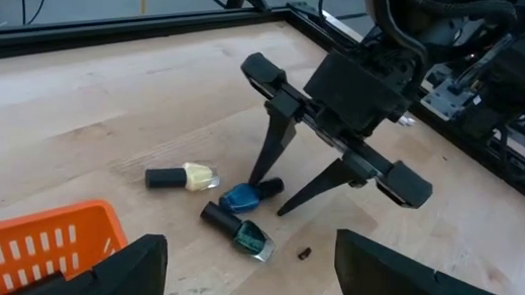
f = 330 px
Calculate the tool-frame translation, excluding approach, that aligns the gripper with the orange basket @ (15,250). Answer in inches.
left 4.5 inches; down 1.3 inches
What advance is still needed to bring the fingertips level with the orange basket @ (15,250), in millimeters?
47 millimeters
